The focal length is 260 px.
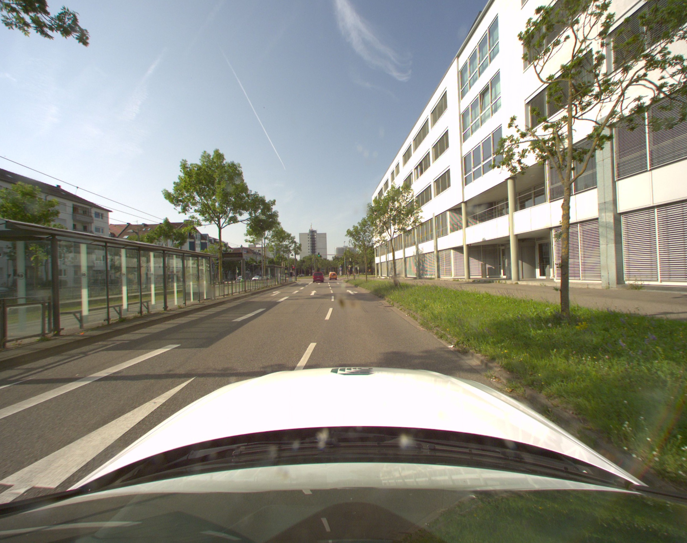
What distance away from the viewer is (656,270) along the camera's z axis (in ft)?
29.9

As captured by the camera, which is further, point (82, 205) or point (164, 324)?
point (82, 205)

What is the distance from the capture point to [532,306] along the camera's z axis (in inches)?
272

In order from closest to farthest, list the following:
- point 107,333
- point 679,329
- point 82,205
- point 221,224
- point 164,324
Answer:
point 679,329, point 107,333, point 164,324, point 221,224, point 82,205

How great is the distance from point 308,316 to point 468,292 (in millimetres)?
6454

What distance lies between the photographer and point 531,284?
45.4 ft

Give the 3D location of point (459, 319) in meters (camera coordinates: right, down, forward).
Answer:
(2.44, 1.07, 5.64)

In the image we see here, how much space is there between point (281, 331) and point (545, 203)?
14544 millimetres

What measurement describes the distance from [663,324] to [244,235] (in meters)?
28.8

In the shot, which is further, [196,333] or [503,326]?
[196,333]

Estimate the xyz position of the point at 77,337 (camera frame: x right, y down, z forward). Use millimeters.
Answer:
(-6251, 1529, 5931)

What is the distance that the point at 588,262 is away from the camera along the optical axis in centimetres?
1142

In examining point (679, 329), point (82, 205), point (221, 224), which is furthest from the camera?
point (82, 205)

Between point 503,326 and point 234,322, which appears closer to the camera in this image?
point 503,326

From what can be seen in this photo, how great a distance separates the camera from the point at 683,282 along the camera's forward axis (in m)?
8.49

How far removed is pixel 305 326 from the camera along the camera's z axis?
766cm

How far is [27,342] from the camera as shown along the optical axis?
5334 millimetres

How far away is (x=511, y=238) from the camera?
15797mm

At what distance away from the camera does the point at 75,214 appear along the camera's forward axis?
43.0 meters

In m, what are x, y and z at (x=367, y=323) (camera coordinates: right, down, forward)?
(0.57, 1.60, 7.80)

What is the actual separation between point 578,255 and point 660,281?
9.95 feet

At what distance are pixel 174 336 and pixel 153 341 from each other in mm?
535

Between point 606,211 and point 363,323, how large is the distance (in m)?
11.0
